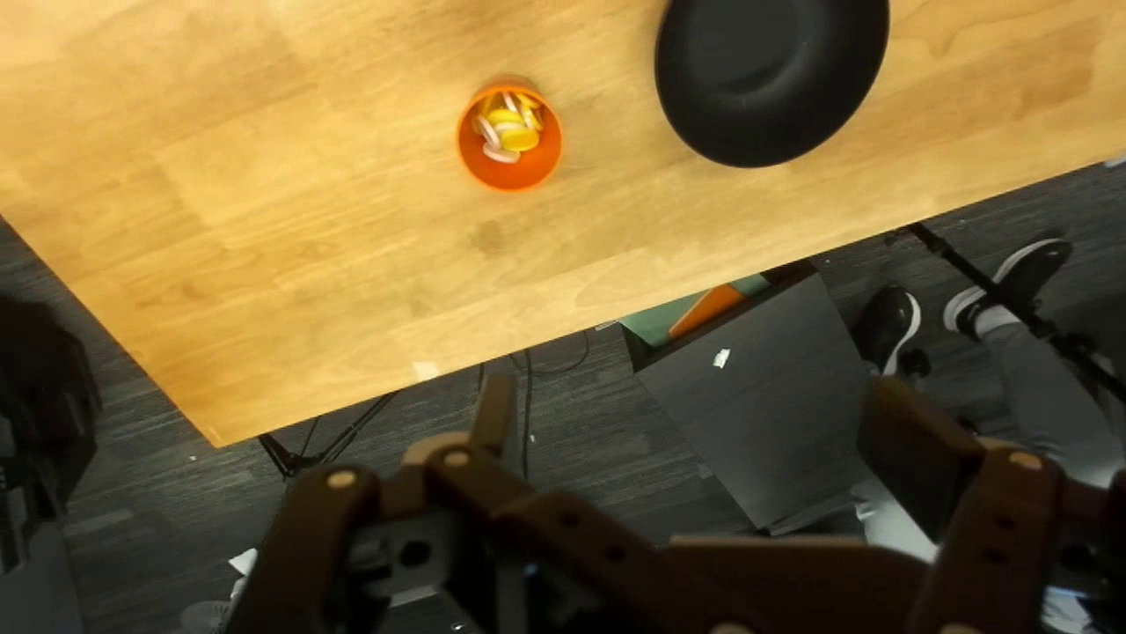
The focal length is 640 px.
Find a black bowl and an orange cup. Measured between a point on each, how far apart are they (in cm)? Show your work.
Black bowl: at (768, 62), depth ≈ 52.5 cm
Orange cup: at (506, 177), depth ≈ 49.9 cm
Offset across the image ≈ 23.3 cm
Depth offset = 52.5 − 49.9 = 2.6 cm
Total distance = √(offset across the image² + depth offset²) = √(23.3² + 2.6²) = 23.4 cm
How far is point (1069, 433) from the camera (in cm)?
124.4
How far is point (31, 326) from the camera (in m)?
1.501
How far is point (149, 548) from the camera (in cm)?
195.2
